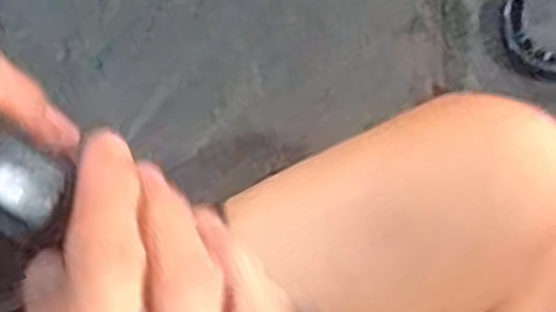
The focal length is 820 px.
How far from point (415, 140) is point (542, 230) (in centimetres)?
6.8

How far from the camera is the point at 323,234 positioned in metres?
0.369

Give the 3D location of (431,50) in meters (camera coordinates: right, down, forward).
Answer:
(0.116, -0.080, 0.615)

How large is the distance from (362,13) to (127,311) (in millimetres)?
445

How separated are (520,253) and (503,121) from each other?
5.9 centimetres

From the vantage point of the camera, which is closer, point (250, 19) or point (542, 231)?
point (542, 231)

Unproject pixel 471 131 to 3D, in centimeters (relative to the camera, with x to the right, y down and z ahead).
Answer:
(8.8, -1.1, 37.2)

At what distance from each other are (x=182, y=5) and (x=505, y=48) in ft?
0.805

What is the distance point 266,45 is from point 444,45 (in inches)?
5.37

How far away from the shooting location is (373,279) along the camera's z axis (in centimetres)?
36.4

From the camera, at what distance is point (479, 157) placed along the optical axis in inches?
14.36

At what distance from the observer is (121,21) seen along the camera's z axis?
0.615m

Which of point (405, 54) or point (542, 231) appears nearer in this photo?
point (542, 231)

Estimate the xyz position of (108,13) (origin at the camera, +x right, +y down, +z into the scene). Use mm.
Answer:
(-128, -108, 617)

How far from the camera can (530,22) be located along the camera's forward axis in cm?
60.6

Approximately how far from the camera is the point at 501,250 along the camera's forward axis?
0.360 metres

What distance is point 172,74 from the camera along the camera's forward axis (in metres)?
0.604

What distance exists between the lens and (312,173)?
15.36 inches

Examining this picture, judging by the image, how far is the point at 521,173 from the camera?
36.0 centimetres

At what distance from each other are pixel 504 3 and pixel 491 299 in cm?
32.8
